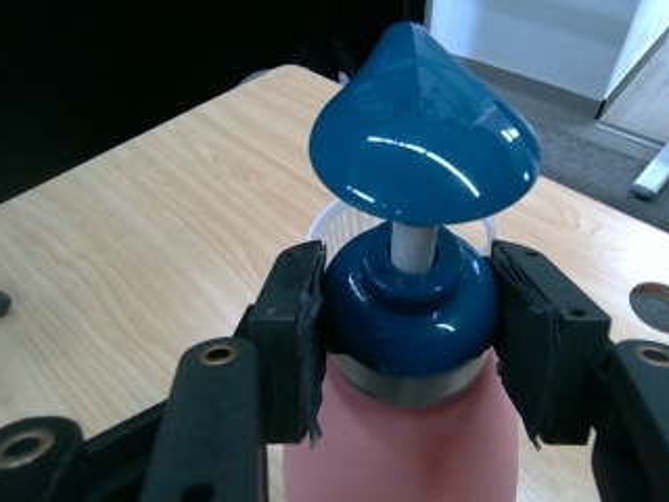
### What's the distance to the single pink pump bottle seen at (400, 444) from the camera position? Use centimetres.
around 8.5 cm

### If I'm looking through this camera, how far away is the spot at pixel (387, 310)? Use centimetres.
around 7.8 cm

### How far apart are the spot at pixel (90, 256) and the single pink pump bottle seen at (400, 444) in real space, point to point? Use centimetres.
around 42.4 cm

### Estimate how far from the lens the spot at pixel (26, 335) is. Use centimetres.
around 38.3 cm

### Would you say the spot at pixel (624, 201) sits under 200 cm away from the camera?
yes

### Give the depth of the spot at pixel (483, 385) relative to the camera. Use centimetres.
around 8.8 cm

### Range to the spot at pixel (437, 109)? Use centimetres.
around 6.0 cm

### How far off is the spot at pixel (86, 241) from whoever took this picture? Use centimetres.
around 44.9 cm

